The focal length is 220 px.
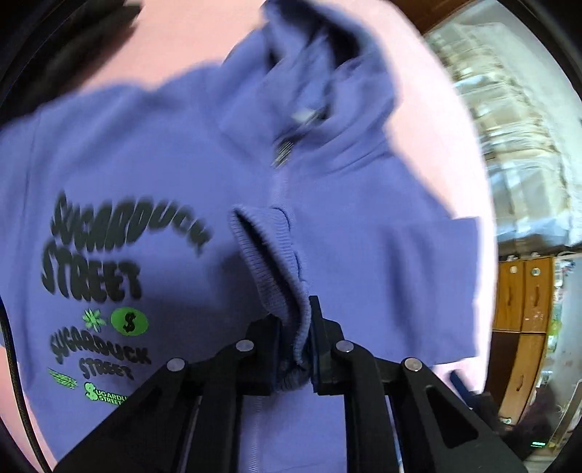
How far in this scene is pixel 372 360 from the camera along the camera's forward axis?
67 mm

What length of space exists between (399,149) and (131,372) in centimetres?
34.6

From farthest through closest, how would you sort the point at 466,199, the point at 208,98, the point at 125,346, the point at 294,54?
1. the point at 466,199
2. the point at 294,54
3. the point at 208,98
4. the point at 125,346

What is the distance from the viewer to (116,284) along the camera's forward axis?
0.112 metres

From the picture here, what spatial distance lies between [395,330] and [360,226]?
0.105 metres

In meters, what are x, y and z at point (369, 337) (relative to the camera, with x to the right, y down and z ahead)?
(0.070, 0.079, 0.178)

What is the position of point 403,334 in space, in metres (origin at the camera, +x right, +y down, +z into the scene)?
(0.110, 0.085, 0.187)

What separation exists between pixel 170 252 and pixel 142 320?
49 millimetres

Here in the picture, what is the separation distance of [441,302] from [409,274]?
0.186ft

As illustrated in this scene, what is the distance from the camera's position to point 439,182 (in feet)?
0.874

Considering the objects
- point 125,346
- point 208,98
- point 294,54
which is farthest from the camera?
point 294,54

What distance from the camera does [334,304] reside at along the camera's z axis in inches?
6.71

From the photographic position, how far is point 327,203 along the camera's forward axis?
0.182 metres

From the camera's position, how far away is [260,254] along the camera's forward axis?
0.301 ft

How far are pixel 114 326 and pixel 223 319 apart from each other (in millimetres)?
78

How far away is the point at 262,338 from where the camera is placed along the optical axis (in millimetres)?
84

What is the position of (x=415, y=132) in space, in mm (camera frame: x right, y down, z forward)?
(187, -171, 263)

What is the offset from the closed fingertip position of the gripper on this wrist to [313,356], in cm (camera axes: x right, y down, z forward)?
(0.9, 0.6, -5.4)

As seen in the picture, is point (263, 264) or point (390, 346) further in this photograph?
point (390, 346)

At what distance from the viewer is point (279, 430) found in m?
0.139

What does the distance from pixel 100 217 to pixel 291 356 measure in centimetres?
14.7

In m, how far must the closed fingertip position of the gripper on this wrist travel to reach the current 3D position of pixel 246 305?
0.032

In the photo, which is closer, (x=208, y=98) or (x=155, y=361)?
(x=155, y=361)

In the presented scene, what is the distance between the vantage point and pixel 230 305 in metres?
0.141

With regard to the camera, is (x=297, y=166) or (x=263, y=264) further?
(x=297, y=166)

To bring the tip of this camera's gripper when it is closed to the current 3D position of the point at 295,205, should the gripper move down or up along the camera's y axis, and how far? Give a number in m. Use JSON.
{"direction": "up", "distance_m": 0.067}

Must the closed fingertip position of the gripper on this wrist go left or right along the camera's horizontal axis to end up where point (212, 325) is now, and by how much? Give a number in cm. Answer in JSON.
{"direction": "left", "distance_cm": 5.0}
